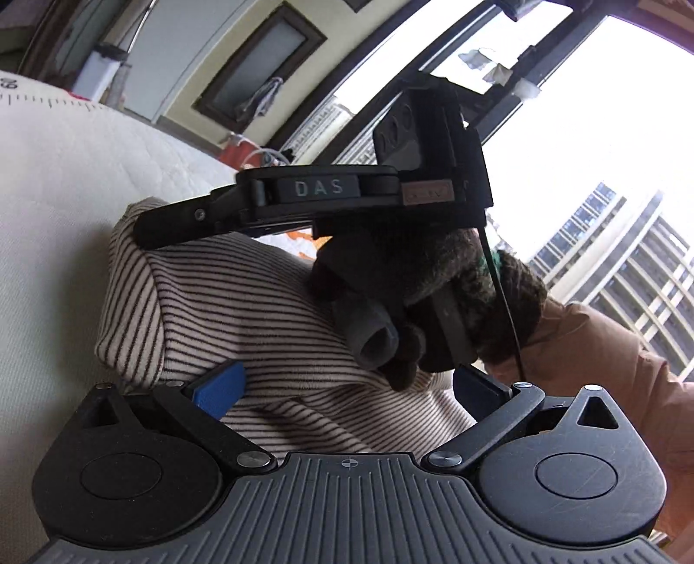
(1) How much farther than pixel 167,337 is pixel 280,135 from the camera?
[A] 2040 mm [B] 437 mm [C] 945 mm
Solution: A
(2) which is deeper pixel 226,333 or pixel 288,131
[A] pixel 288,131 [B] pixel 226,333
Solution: A
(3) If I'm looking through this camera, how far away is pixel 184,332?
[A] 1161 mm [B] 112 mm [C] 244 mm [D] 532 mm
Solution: B
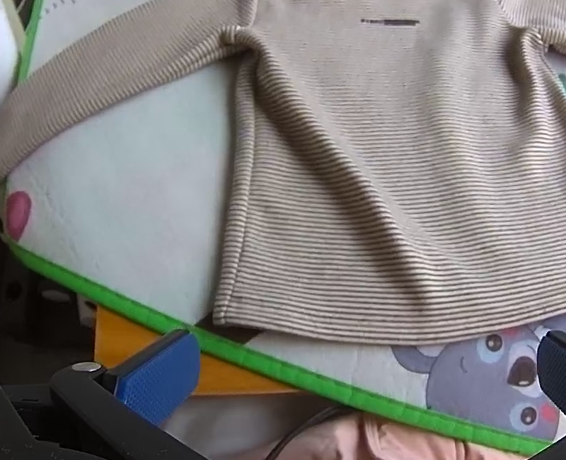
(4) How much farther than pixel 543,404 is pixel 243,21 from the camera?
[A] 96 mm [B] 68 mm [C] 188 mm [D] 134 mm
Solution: D
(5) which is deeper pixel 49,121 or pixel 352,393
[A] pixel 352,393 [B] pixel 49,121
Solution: B
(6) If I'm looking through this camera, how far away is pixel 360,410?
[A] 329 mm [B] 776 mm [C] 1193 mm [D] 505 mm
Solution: A
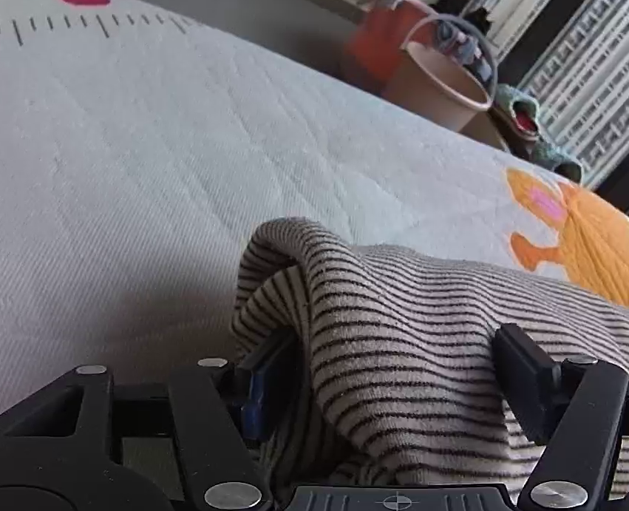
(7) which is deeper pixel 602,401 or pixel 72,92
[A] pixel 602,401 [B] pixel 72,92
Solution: B
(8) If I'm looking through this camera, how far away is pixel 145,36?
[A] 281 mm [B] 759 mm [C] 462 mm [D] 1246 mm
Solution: A
